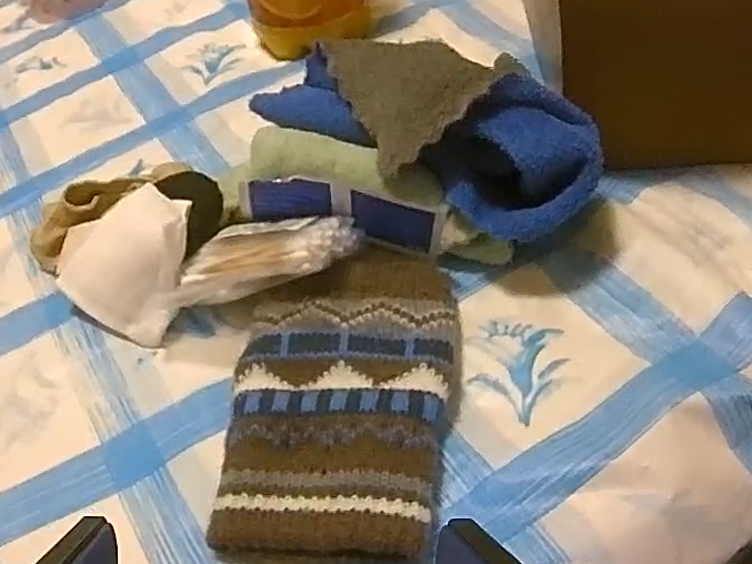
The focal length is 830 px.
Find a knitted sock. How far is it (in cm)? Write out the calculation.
Location: (349, 362)
Opposite edges: (235, 388), (446, 422)
Apparent span = sqrt((446 - 235)^2 + (422 - 388)^2) = 214 px
Actual span ≈ 9.0 cm
Depth = focal length * actual span / apparent span = 830 * 9.0 / 214 = 34.9 cm
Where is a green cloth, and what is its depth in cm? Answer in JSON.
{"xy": [281, 151], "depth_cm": 39.2}
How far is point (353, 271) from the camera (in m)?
0.379
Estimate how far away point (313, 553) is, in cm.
31.2
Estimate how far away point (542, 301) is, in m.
0.375
